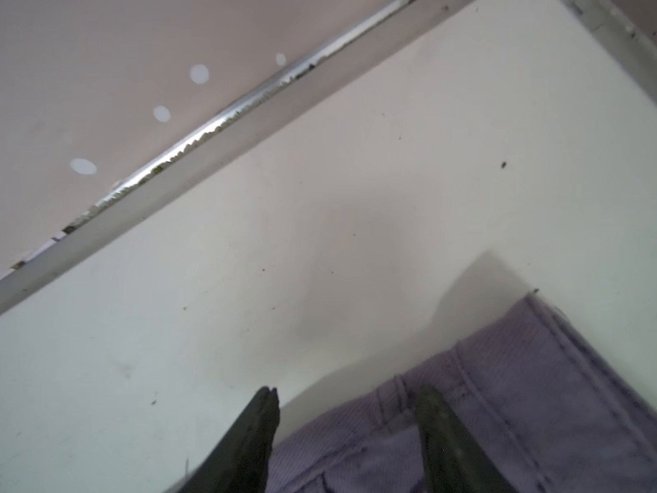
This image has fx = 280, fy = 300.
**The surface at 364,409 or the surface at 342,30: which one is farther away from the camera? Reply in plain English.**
I think the surface at 342,30.

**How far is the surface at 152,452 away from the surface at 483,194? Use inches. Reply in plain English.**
approx 7.0 inches

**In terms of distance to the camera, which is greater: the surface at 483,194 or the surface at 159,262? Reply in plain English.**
The surface at 159,262 is the more distant one.

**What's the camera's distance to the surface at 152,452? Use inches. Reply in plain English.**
About 5.1 inches.

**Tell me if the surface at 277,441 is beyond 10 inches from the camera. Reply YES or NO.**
NO

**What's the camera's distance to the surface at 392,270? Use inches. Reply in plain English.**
Roughly 4.6 inches from the viewpoint.

